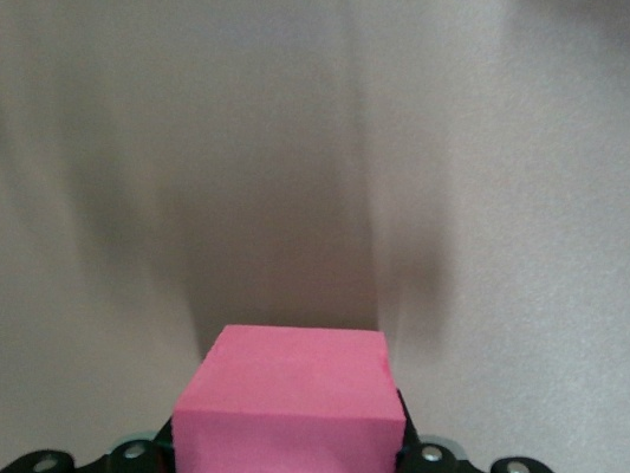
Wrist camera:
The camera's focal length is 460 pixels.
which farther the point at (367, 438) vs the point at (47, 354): The point at (47, 354).
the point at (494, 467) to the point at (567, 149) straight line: 104 mm.
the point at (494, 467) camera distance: 105 mm.
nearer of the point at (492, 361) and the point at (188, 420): The point at (188, 420).
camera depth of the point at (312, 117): 168 mm.
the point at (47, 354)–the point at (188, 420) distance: 138 mm.
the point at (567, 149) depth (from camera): 150 mm.
